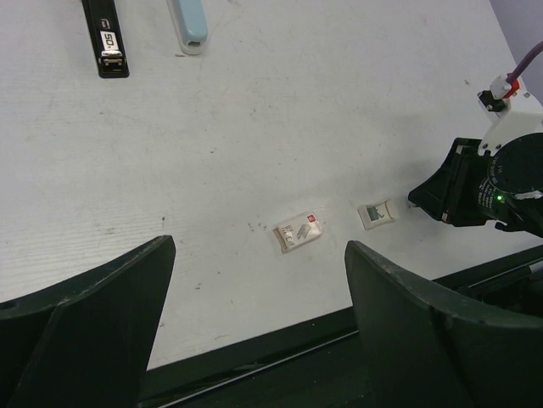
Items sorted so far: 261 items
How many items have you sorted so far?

I have sorted 261 items so far.

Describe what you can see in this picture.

Two small boxes lie on a pale table with a black object and a light blue one near the top, while a black robot gripper reaches in from the right and dark gripper fingers show at the bottom.

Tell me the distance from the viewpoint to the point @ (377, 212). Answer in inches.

Looking through the camera, the point @ (377, 212) is about 17.9 inches away.

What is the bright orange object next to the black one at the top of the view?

It's light blue, not orange.

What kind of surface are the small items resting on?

A whitish tabletop.

